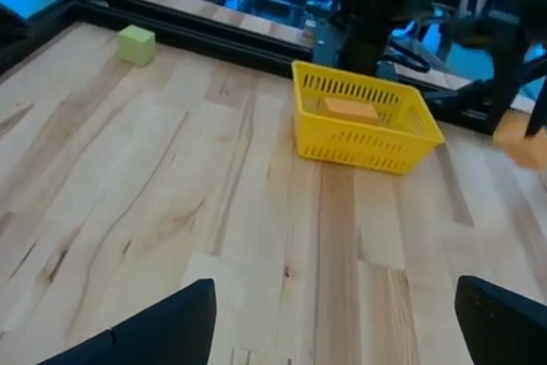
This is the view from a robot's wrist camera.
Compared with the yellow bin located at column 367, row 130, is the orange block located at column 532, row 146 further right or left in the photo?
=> right
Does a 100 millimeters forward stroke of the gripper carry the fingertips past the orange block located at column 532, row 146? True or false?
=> False.
